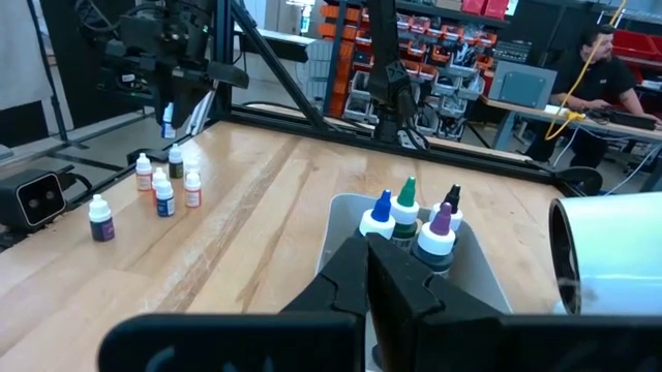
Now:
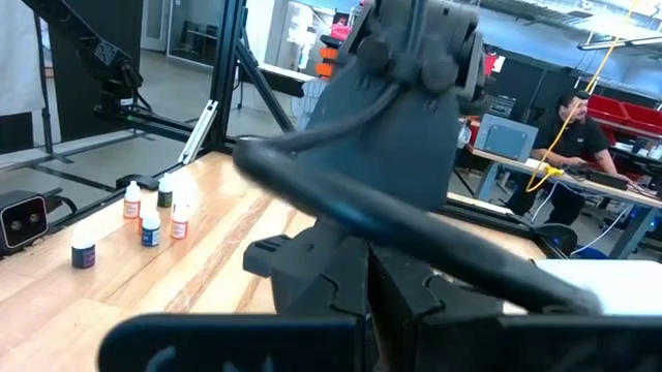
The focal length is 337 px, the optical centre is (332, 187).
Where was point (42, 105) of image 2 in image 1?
[51, 94]
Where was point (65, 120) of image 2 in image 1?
[73, 105]
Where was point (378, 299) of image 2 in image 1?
on the gripper
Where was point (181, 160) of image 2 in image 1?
[189, 132]
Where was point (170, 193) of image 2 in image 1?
[180, 164]
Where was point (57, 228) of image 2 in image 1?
[75, 205]
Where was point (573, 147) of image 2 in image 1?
[595, 89]
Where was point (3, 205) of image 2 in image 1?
[18, 183]
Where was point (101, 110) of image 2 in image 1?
[104, 88]
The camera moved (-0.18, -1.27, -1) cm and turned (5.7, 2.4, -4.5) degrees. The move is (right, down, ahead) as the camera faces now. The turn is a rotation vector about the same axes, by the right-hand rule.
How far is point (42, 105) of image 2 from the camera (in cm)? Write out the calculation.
Match in image 1: (51, 94)
Lens distortion: small
With the camera's turn undone = (51, 94) rotated by (-5.7, -2.4, 4.5) degrees = (41, 104)
Disparity in x = 41 − 42 = -1 px, too small to triangulate
Depth ≈ 212.5 cm
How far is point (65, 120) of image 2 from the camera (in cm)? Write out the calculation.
Match in image 1: (73, 105)
Lens distortion: small
With the camera's turn undone = (73, 105) rotated by (-5.7, -2.4, 4.5) degrees = (62, 117)
Disparity in x = 62 − 65 = -3 px, too small to triangulate
Depth ≈ 234.4 cm
